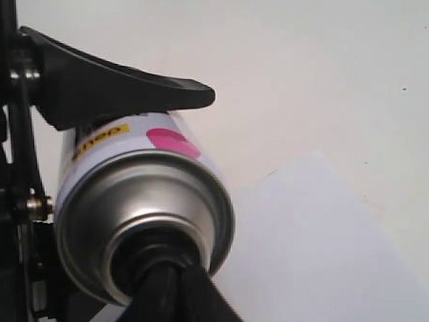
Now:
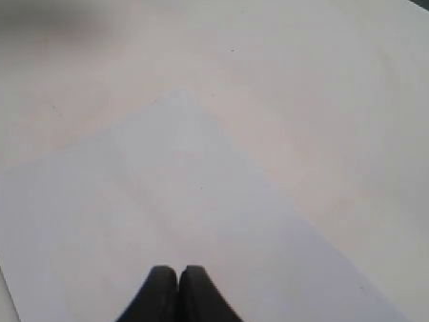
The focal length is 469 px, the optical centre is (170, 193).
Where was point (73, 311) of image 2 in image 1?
out of view
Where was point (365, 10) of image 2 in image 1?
out of view
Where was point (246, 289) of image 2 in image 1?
out of view
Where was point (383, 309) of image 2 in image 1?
out of view
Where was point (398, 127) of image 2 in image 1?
out of view
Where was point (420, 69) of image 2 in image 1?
out of view
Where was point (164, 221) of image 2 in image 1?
out of view
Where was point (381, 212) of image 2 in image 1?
out of view
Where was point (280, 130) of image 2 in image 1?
out of view
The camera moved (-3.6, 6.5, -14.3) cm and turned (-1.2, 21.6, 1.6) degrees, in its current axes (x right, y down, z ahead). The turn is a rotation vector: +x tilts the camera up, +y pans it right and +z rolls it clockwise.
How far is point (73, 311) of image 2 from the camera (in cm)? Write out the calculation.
In image 1: out of view, so can't triangulate
Depth ~ 33.8 cm
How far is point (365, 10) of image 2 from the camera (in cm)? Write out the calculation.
In image 1: out of view, so can't triangulate
Depth ~ 51.6 cm
